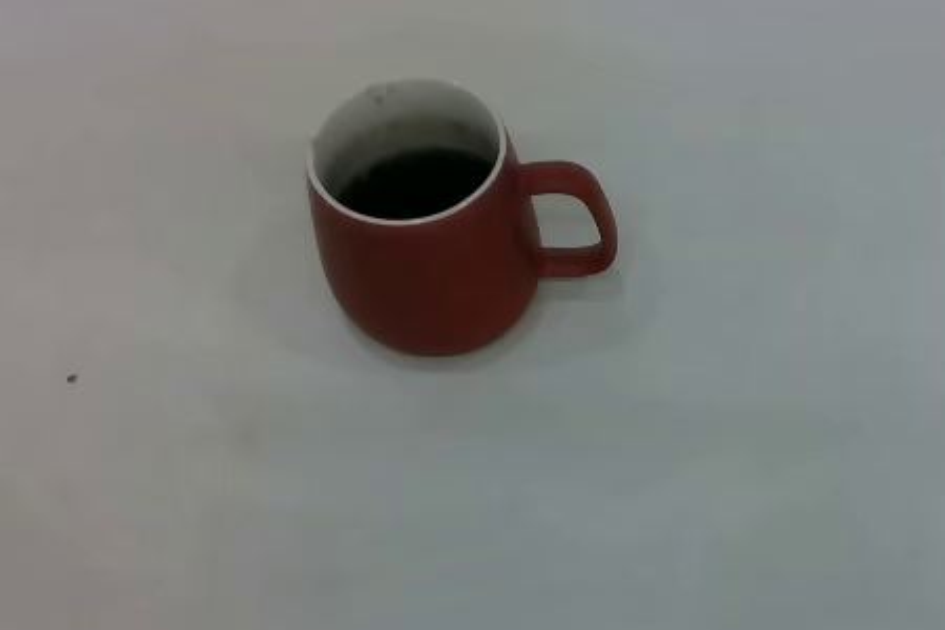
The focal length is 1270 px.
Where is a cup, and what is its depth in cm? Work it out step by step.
Position in the image: (431, 263)
Opposite edges: (368, 86), (517, 319)
Size in pixels = sqrt((517 - 368)^2 + (319 - 86)^2) = 277 px
Physical size: about 11.5 cm
Distance from the camera = focal length * physical size / size in pixels = 1270 * 11.5 / 277 = 52.7 cm
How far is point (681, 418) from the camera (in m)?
0.560
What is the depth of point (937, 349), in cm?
58.1
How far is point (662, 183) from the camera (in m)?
0.626
